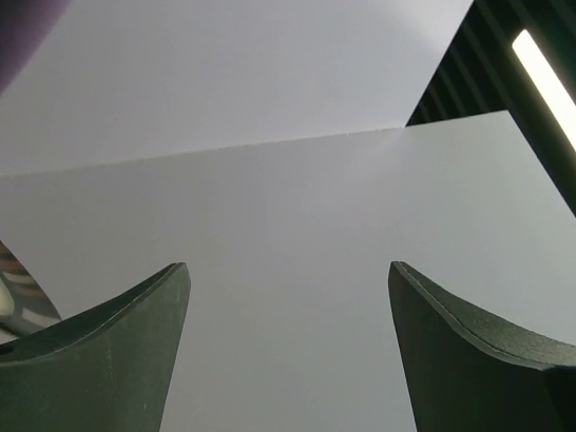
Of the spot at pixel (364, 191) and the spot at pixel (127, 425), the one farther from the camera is the spot at pixel (364, 191).
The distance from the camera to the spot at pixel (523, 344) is 3 in.
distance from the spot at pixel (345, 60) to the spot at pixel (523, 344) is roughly 27 in
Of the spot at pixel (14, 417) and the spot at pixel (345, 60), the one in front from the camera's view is the spot at pixel (14, 417).
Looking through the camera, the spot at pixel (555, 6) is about 63 in away.
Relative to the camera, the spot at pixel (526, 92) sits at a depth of 75 in.
